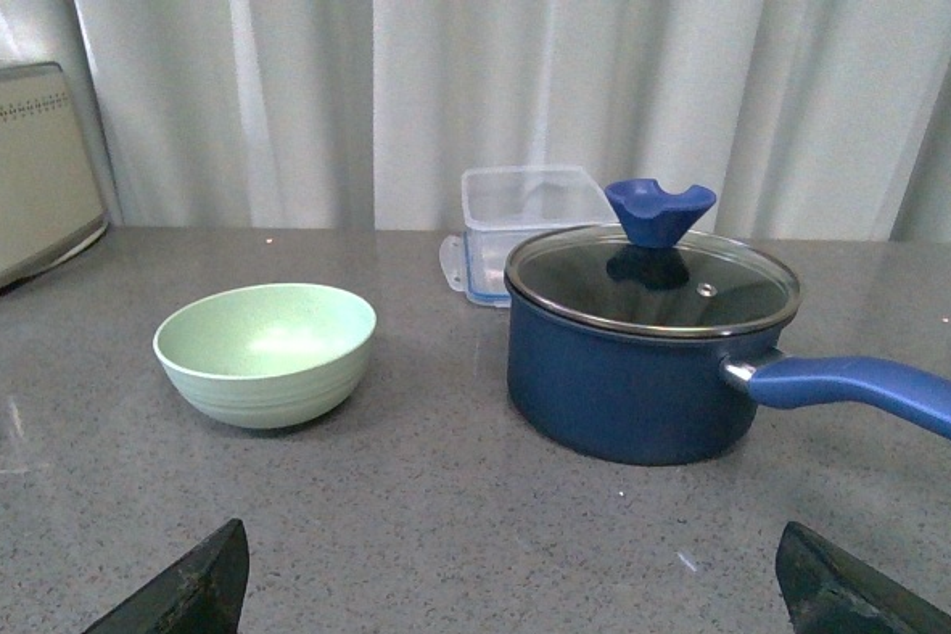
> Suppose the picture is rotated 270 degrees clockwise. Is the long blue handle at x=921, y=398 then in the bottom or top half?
top
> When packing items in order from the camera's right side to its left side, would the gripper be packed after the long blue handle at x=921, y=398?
yes
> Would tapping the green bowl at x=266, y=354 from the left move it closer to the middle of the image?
yes
